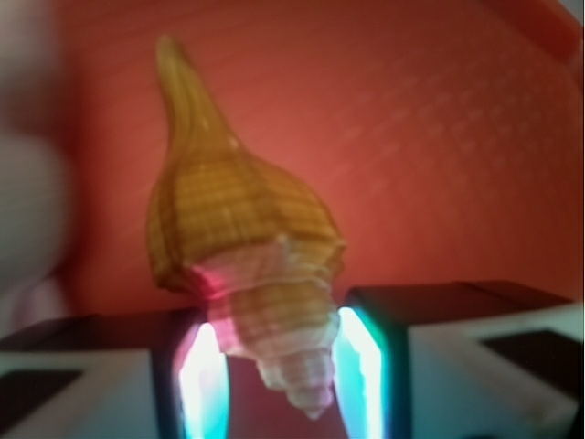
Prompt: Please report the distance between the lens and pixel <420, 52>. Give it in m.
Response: 0.103 m.

